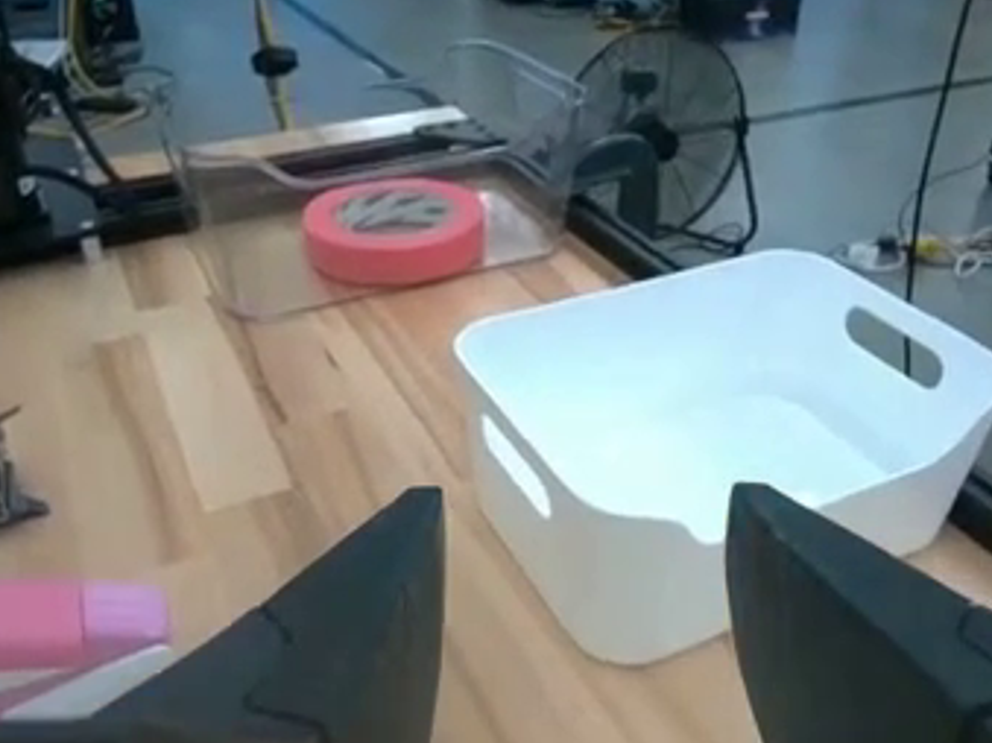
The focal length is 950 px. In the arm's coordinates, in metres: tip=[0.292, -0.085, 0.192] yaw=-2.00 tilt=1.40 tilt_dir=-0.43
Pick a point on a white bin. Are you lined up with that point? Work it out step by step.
White bin: at (730, 428)
Spot straight below the gripper: below the image
Error right in the image ≈ 0.099 m
Error up in the image ≈ 0.307 m
Image right, in the arm's axes = (cos(yaw), sin(yaw)) = (cos(-2.00), sin(-2.00)) = (-0.416, -0.909)
Image up, in the arm's axes = (-sin(yaw), cos(yaw)) = (0.909, -0.416)
Move = error right * image right + error up * image up = 0.099 * (-0.416, -0.909) + 0.307 * (0.909, -0.416) = (0.238, -0.218) m
New position = tip + move = (0.292, -0.085) + (0.238, -0.218) = (0.530, -0.303) m
Length of the move = sqrt(0.238^2 + (-0.218)^2) = 0.323 m
Lined up (within 0.02 m)? 0.323 >= 0.02, so no
